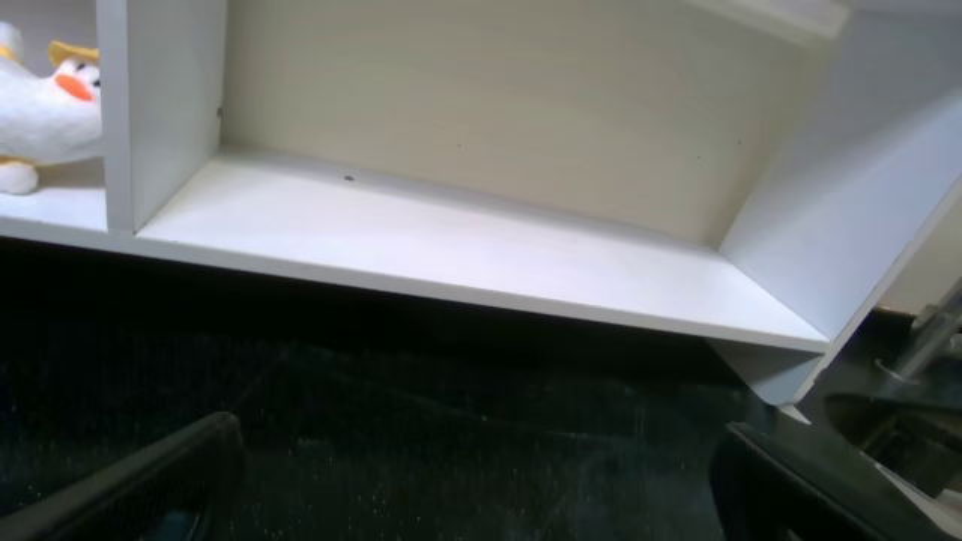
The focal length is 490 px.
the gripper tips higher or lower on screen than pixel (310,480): higher
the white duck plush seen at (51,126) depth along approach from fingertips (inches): 7.3
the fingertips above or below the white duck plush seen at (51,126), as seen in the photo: below
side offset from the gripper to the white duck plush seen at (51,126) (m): 0.248 left
